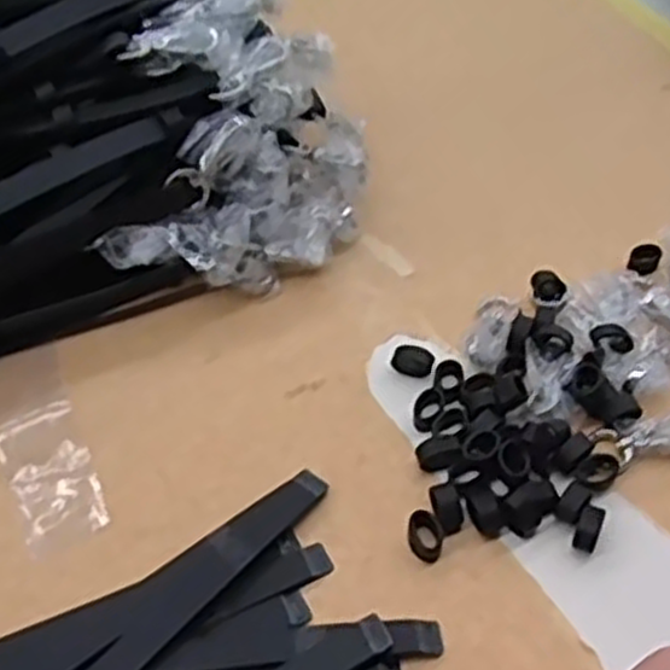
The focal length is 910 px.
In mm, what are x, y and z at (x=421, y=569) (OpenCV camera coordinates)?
(37, 100, 383)

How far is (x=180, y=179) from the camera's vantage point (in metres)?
0.480

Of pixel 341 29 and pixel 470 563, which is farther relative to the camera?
pixel 341 29

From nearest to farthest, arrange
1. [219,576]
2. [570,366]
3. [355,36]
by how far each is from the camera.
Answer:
[219,576] → [570,366] → [355,36]

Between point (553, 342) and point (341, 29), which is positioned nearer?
point (553, 342)

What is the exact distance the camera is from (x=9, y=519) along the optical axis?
1.344ft

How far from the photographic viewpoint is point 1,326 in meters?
0.464

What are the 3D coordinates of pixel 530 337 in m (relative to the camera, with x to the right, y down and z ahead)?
(0.099, 0.001, 0.454)

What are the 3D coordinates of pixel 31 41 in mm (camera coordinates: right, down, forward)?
(-153, -149, 483)

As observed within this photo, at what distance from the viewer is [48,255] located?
0.463 metres

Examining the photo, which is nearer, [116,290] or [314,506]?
[314,506]

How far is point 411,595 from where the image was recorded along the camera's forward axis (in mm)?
375

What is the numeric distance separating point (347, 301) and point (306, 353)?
0.043 m

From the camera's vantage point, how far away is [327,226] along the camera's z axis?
0.502 meters

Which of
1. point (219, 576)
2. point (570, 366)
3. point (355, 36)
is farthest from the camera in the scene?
point (355, 36)

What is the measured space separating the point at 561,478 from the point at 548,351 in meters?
0.071

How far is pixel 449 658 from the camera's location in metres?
0.357

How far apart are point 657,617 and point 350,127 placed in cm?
34.0

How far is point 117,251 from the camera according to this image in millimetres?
470

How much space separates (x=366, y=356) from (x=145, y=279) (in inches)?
4.95

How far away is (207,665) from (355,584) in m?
0.068

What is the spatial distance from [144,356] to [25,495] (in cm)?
9.2

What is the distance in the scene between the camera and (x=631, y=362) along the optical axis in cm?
44.3
